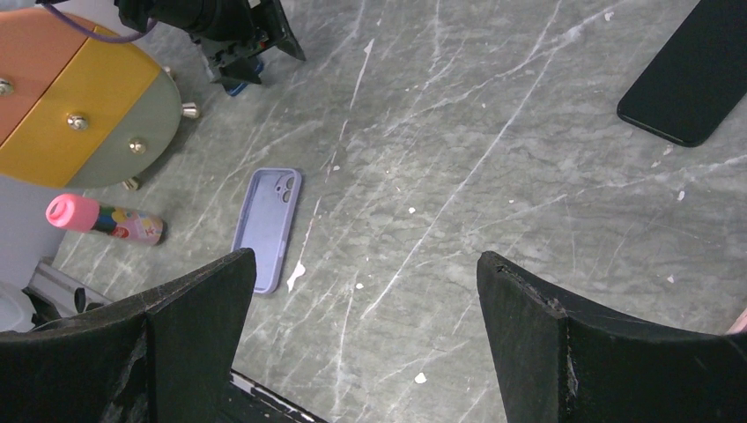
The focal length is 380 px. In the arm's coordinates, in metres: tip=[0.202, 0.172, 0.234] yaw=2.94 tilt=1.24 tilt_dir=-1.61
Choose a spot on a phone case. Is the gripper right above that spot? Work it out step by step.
Phone case: pixel (268, 209)
Where the gripper would land: (486, 305)
Error right in the image ≈ -0.255 m
Error up in the image ≈ 0.126 m
Image right, in the arm's axes = (cos(yaw), sin(yaw)) = (cos(2.94), sin(2.94)) = (-0.980, 0.200)
Image up, in the arm's axes = (-sin(yaw), cos(yaw)) = (-0.200, -0.980)
Move = error right * image right + error up * image up = -0.255 * (-0.980, 0.200) + 0.126 * (-0.200, -0.980) = (0.225, -0.174) m
Goal = tip + move = (0.202, 0.172) + (0.225, -0.174) = (0.427, -0.002) m
Distance to move = sqrt(0.225^2 + (-0.174)^2) = 0.284 m
Lined up (within 0.02 m)? 0.284 >= 0.02, so no
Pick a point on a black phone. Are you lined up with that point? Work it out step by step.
Black phone: pixel (683, 96)
Where the gripper would land: (486, 305)
Error right in the image ≈ 0.177 m
Error up in the image ≈ 0.161 m
Image right, in the arm's axes = (cos(yaw), sin(yaw)) = (cos(2.94), sin(2.94)) = (-0.980, 0.200)
Image up, in the arm's axes = (-sin(yaw), cos(yaw)) = (-0.200, -0.980)
Move = error right * image right + error up * image up = 0.177 * (-0.980, 0.200) + 0.161 * (-0.200, -0.980) = (-0.206, -0.122) m
Goal = tip + move = (0.202, 0.172) + (-0.206, -0.122) = (-0.004, 0.050) m
Distance to move = sqrt((-0.206)^2 + (-0.122)^2) = 0.239 m
Lined up (within 0.02 m)? 0.239 >= 0.02, so no
